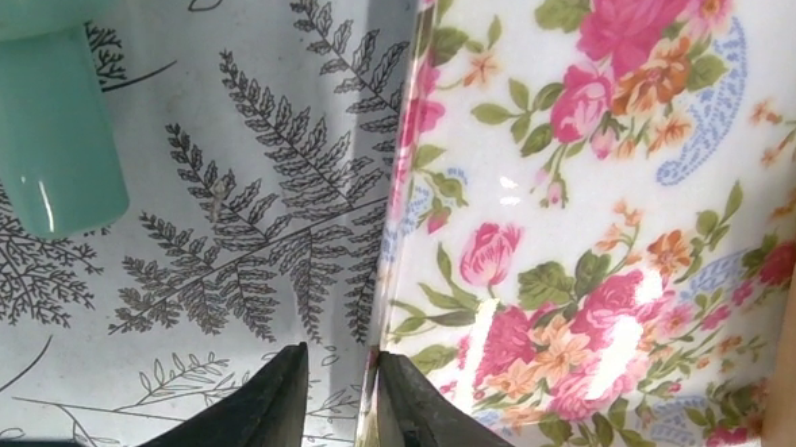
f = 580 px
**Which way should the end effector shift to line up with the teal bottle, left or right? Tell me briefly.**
Left, as far as I can tell.

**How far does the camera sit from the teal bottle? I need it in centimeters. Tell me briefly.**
Roughly 7.4 centimetres.

